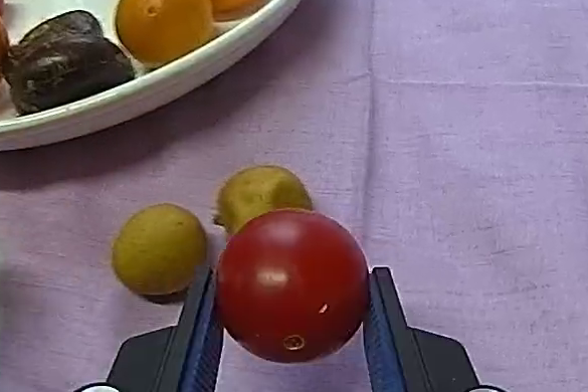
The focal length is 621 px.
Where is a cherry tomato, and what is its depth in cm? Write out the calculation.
Position in the image: (294, 286)
Endpoints: (292, 207), (292, 363)
Size in the image = 363 - 207 = 156 px
Real size ~ 2.9 cm
Depth = focal length * real size / size in the image = 621 * 2.9 / 156 = 11.5 cm
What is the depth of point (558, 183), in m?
0.176
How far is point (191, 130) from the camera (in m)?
0.218
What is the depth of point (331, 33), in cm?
24.6
